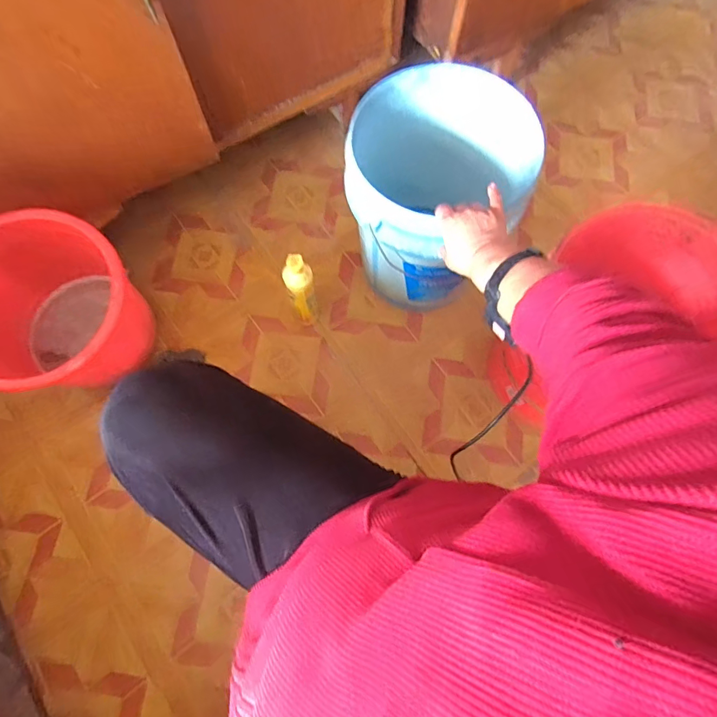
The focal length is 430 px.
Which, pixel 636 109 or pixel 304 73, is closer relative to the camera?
pixel 304 73

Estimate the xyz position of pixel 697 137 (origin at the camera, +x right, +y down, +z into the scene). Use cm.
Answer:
(94.8, -61.8, 120.3)

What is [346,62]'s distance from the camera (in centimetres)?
95.0

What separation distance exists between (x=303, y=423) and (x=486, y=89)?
62.6 cm

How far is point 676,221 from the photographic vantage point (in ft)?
2.184

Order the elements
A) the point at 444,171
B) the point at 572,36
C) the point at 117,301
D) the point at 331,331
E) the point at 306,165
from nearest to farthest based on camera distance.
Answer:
1. the point at 117,301
2. the point at 444,171
3. the point at 331,331
4. the point at 306,165
5. the point at 572,36

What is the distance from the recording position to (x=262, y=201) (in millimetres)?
1115

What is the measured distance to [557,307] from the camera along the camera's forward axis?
0.395 m

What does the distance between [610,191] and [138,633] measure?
1.497 metres

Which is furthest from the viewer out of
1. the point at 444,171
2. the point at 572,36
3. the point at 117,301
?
the point at 572,36

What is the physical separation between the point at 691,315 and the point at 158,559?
1059mm

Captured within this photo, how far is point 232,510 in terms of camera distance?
1.461ft

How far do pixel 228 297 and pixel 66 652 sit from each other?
76.9 cm

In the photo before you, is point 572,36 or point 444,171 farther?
point 572,36

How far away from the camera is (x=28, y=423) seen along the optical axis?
93.2 centimetres

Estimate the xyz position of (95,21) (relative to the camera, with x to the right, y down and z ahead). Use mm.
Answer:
(-368, -470, 601)

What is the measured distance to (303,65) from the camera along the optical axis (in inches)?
35.60

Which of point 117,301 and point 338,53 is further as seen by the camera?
point 338,53

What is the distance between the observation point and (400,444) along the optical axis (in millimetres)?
932

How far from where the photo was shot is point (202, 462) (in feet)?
1.422

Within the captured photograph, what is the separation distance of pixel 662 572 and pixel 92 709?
1036mm

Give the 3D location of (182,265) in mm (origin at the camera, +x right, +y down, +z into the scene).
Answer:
(-434, -230, 1060)

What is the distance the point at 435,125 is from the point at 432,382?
0.518 meters
